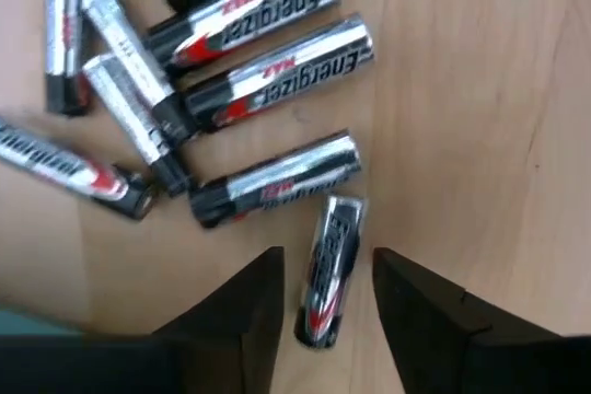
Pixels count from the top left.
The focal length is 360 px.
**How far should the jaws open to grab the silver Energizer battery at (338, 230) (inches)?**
About 0.5 in.

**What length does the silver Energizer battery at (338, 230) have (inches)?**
About 1.9 in.

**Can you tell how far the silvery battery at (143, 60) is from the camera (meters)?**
About 0.092 m.

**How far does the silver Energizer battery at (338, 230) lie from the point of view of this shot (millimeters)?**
About 100 mm.

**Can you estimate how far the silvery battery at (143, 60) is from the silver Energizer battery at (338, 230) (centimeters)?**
About 6.9 cm.

